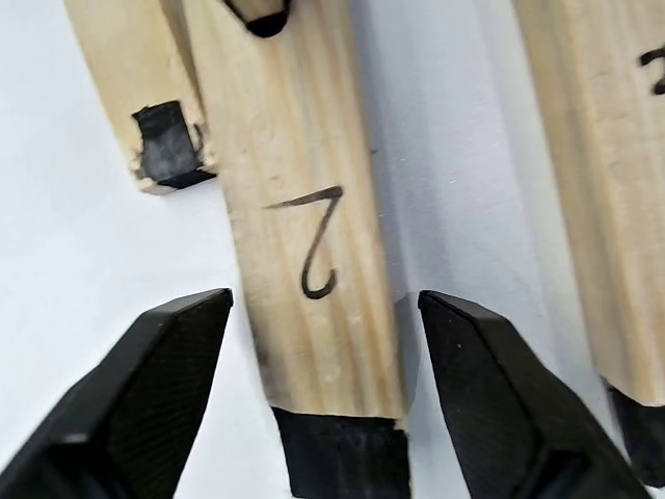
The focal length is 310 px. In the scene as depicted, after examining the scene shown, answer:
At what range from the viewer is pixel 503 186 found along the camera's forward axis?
0.097 metres

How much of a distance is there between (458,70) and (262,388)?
0.114m

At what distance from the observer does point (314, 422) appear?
3.43 inches

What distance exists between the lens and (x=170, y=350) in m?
0.068

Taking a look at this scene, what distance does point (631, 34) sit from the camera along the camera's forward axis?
2.77 inches

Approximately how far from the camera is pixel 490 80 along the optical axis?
3.73 inches

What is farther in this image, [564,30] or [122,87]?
[122,87]

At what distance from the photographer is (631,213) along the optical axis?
0.074 m

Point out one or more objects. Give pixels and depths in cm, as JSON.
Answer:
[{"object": "numbered leg", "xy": [311, 156], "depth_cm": 8.2}]

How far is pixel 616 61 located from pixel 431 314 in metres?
0.073

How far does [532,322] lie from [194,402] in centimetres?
10.1

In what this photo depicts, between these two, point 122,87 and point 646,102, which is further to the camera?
point 122,87

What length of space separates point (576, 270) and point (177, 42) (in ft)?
0.432

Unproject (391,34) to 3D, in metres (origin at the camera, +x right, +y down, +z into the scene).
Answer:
(0.018, -0.071, 0.095)

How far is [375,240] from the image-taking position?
0.082m

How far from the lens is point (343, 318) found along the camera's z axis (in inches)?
3.24

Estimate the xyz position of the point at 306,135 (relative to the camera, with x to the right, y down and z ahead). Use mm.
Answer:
(-7, -35, 81)
